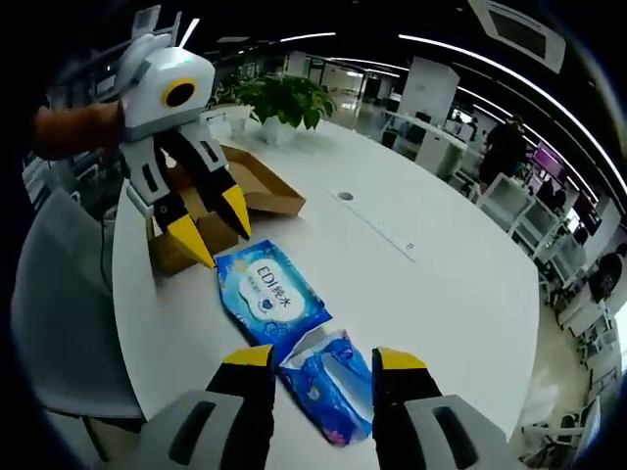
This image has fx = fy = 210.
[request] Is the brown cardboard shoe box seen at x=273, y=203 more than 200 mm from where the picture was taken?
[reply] Yes
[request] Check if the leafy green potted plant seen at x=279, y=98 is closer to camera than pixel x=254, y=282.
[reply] No
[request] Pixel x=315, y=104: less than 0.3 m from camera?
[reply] No
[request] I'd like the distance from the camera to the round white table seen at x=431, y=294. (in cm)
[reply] 36.2 cm or so.
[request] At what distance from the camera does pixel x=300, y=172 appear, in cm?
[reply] It's 58.9 cm away.
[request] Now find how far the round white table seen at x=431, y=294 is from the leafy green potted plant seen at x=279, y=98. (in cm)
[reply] Around 74.4 cm.
